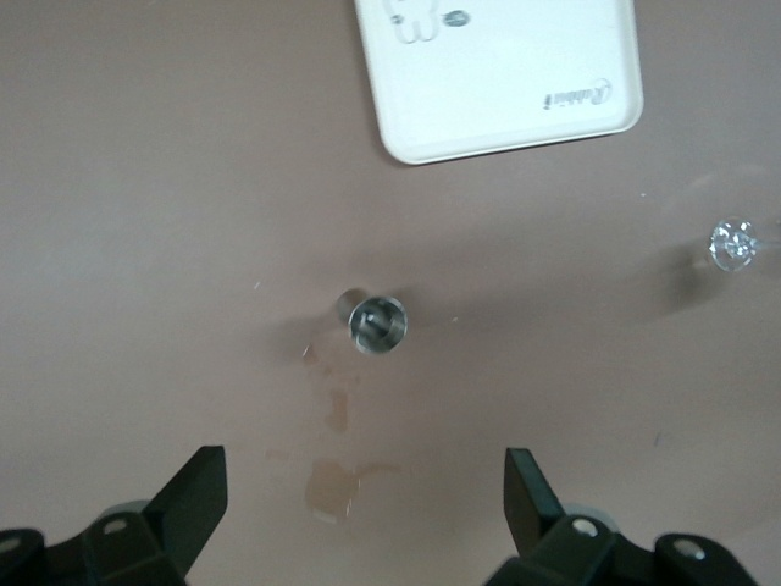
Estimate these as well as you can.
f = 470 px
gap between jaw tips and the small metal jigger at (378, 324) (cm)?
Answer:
About 22.8cm straight-line.
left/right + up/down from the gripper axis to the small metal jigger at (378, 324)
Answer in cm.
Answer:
It's 0.3cm to the left and 2.1cm up in the gripper's frame.
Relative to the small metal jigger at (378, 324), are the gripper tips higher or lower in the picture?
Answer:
The gripper tips are lower in the picture.
